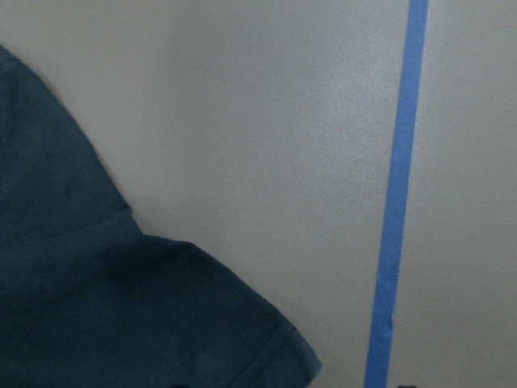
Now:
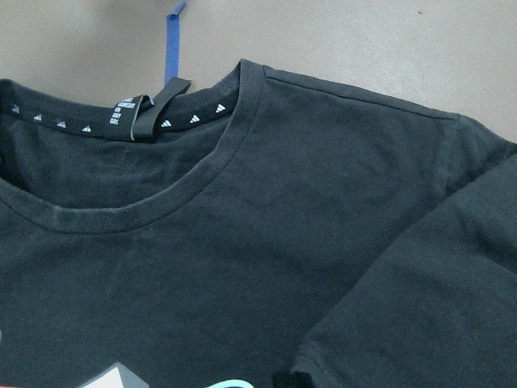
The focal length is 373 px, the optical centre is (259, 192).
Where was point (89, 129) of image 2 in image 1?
out of view
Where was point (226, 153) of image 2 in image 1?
out of view
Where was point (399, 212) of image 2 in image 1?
out of view
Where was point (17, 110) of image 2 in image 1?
out of view
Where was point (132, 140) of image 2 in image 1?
out of view
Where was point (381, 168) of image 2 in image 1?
out of view
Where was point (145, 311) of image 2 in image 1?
out of view
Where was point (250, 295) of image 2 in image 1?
out of view
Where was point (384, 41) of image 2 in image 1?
out of view
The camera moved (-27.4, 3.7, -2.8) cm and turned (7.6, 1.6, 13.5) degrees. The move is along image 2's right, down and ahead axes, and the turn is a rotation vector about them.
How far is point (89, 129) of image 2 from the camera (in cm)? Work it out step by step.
Same point in image 1: out of view, so can't triangulate
Depth by eye ≈ 26.1 cm
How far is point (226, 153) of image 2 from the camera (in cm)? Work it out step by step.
Same point in image 1: out of view, so can't triangulate
Depth by eye ≈ 24.5 cm
